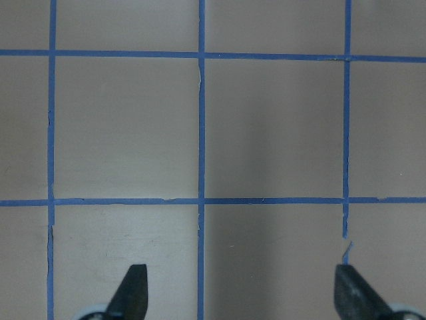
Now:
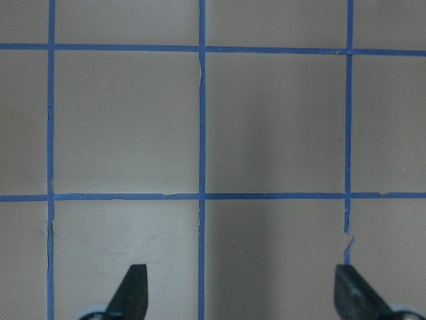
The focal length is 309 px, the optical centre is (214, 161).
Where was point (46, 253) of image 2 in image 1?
[47, 258]
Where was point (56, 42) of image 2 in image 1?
[57, 48]
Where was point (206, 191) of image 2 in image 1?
[206, 196]
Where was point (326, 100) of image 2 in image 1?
[324, 106]
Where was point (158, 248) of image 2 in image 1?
[158, 252]
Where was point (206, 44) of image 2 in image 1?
[206, 50]
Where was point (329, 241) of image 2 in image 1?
[328, 246]
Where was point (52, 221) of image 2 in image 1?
[53, 226]
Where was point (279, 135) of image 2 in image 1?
[278, 140]
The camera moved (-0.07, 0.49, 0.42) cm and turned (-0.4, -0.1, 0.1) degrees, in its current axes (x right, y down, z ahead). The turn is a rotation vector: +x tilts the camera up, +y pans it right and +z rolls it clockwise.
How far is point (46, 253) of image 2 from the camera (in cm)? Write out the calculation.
Same point in image 1: (47, 258)
Lens distortion: small
Without the rotation = (47, 258) rotated by (0.4, 0.1, -0.1) degrees = (48, 256)
Shift in y = 256 − 253 = 3 px, too small to triangulate
Depth by eye ≈ 48.9 cm
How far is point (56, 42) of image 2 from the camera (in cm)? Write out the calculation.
Same point in image 1: (57, 48)
Lens distortion: small
Without the rotation = (57, 48) rotated by (0.4, 0.1, -0.1) degrees = (57, 46)
Shift in y = 46 − 42 = 4 px, too small to triangulate
Depth by eye ≈ 48.8 cm
